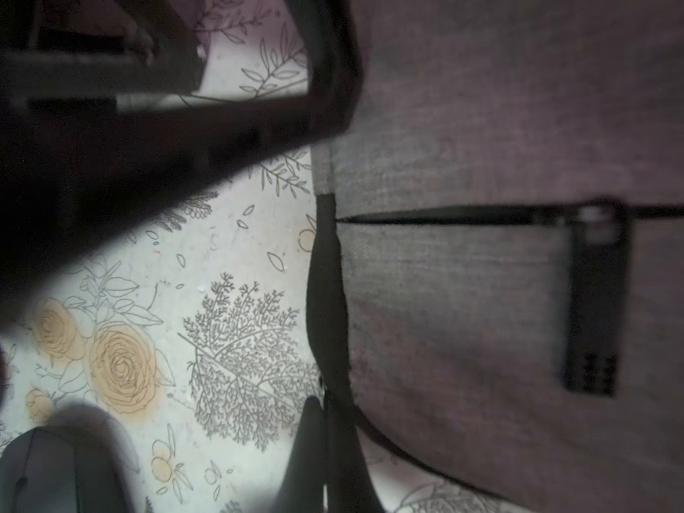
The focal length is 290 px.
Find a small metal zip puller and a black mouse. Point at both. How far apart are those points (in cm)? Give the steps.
Small metal zip puller: at (599, 219), depth ≈ 6.5 cm
Black mouse: at (57, 474), depth ≈ 11.5 cm
Offset in the image plane ≈ 19.2 cm
Depth offset = 11.5 - 6.5 = 5.0 cm
Distance = √(offset in the image plane² + depth offset²) = √(19.2² + 5.0²) = 19.8 cm
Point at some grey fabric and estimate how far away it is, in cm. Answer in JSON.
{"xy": [536, 100], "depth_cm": 6.7}
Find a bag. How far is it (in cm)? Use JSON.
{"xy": [587, 98], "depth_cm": 6.5}
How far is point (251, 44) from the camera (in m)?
0.099
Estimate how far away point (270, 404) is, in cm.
10.8
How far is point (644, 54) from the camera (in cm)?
6.2
